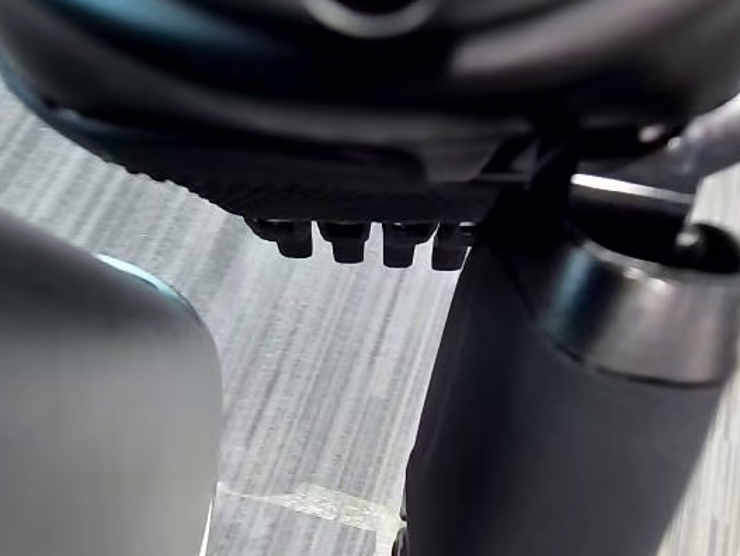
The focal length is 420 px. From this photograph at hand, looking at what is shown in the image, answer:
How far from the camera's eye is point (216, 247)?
21.25 inches

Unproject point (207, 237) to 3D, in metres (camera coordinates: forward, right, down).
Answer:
(0.537, -0.204, -0.049)

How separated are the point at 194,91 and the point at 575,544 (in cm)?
9.1

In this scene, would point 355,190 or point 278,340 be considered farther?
point 278,340

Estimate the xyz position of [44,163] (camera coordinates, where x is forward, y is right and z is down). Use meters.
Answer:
(0.476, -0.354, -0.123)

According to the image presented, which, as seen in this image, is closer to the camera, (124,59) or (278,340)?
(124,59)

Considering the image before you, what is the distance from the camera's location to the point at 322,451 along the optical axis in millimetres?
558

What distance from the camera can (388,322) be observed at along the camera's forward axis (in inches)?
24.81

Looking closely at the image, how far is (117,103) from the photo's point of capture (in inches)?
3.11

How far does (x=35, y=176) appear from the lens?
47.2 centimetres

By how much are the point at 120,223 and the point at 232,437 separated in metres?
0.285

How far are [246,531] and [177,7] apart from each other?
1.890 feet

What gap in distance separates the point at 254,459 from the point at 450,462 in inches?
20.87

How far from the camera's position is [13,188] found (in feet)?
1.512

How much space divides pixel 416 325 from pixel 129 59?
59.8cm

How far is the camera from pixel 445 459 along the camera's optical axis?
59mm

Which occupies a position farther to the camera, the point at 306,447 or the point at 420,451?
the point at 306,447

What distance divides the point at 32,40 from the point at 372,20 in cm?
5.8

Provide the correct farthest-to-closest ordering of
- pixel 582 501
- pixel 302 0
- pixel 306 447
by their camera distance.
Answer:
pixel 306 447, pixel 302 0, pixel 582 501

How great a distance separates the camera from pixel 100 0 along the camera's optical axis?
7.2 cm

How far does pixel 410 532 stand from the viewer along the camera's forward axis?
0.217 ft

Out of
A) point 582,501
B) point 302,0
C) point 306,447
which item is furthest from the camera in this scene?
point 306,447

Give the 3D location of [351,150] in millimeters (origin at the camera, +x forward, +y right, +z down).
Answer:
(58, -2, -17)
